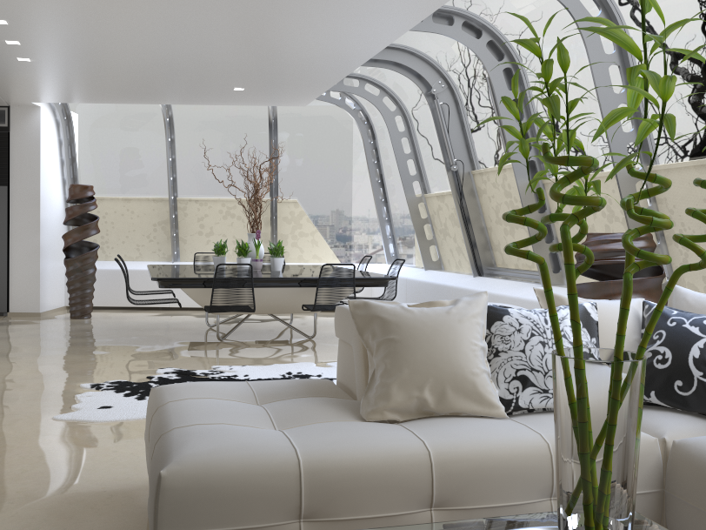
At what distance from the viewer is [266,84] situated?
8823mm

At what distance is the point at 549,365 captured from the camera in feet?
10.3

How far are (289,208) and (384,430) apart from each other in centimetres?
926

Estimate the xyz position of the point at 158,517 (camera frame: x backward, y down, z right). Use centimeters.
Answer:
(-240, 78, -60)

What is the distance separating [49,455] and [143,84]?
5755 millimetres

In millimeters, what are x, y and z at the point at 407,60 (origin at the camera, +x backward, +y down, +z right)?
(-8414, -2239, 595)

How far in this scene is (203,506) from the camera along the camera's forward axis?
7.98 feet

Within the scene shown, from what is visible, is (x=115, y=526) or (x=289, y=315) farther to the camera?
(x=289, y=315)

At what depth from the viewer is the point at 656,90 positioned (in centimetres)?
155

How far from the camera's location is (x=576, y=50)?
629 centimetres

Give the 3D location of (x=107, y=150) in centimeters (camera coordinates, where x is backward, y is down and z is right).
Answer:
(-1162, -174, -373)

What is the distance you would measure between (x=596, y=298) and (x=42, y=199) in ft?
27.2

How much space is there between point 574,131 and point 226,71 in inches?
272

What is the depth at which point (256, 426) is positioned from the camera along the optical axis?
295cm

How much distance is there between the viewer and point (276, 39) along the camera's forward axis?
6.74 meters

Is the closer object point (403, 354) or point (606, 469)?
point (606, 469)

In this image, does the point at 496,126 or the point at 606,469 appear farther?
the point at 496,126

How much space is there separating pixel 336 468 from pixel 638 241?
10.1ft

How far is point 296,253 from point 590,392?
10.6 meters

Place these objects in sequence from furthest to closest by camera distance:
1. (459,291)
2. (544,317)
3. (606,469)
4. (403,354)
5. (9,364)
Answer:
1. (459,291)
2. (9,364)
3. (544,317)
4. (403,354)
5. (606,469)

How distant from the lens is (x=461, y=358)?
10.1ft

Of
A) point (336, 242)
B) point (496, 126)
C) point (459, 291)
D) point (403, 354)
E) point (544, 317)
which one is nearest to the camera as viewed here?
point (403, 354)

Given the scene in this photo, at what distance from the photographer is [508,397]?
314cm
